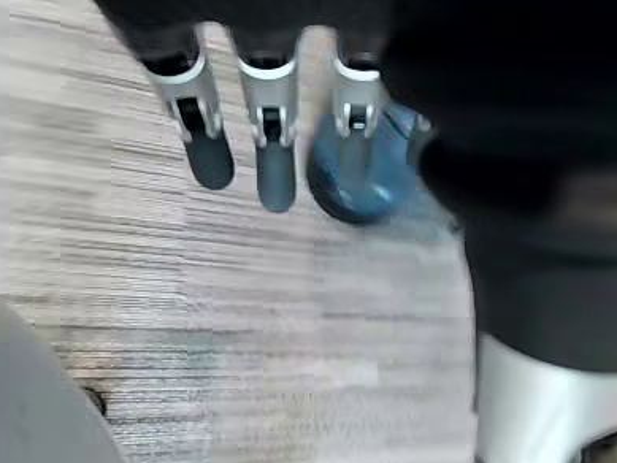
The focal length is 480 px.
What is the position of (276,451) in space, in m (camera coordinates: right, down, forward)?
(-0.040, 0.275, 0.577)

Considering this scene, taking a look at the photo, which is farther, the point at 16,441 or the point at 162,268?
the point at 162,268

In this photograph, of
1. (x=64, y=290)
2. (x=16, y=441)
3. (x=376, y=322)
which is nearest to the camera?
(x=16, y=441)

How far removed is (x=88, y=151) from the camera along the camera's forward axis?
618 millimetres

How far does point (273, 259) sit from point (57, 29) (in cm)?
40.3

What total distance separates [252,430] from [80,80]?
1.626 feet

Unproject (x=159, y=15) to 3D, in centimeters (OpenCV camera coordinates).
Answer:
(-2.1, -3.1, 7.3)

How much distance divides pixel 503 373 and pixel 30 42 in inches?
28.84

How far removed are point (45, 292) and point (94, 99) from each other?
25.8cm

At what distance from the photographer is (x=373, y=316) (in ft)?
2.272

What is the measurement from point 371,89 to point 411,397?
61.4 cm

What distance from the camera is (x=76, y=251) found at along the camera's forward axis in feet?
1.880

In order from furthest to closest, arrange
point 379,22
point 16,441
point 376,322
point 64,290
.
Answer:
point 376,322 → point 64,290 → point 16,441 → point 379,22

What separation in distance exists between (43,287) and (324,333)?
1.134ft

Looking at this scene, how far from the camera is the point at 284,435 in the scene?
0.587m

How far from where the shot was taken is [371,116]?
158mm

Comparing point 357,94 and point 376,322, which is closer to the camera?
point 357,94

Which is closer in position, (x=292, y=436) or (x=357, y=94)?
(x=357, y=94)

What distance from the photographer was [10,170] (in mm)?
578

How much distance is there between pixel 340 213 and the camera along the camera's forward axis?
0.691m

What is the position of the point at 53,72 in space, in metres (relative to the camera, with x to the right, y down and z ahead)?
(-0.318, -0.197, 0.637)

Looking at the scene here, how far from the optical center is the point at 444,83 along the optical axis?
50 millimetres

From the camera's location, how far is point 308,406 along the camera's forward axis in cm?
61.1
